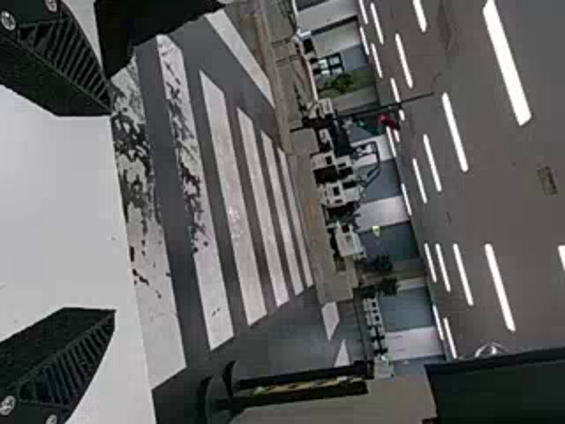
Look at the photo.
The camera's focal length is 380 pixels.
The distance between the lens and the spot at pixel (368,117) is 6.516 m.
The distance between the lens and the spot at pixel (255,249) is 3.732 m.
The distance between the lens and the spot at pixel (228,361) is 2.571 m.
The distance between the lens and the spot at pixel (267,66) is 6.827 m.
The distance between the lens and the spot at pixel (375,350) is 14.215 m.
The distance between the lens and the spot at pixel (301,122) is 7.119 m.
